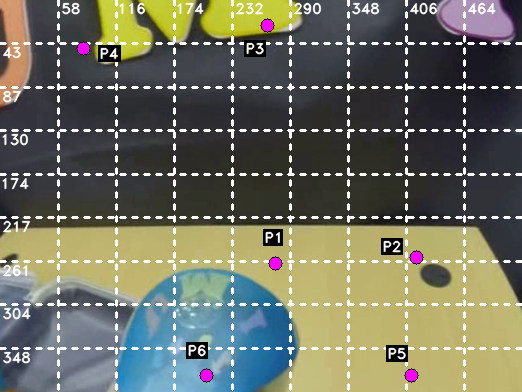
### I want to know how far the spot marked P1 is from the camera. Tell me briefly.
Estimated at 59.7 cm.

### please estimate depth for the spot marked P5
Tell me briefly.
Looks like 36.9 cm.

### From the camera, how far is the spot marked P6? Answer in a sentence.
Its depth is about 6.6 cm.

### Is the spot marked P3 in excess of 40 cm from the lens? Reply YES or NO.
YES

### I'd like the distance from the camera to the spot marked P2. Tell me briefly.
About 57.1 cm.

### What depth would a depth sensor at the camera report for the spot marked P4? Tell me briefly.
Somewhere near 62.5 cm.

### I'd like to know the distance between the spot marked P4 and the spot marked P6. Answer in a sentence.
I get 73.4 cm.

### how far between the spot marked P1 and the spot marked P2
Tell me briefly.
Just about 22.6 cm.

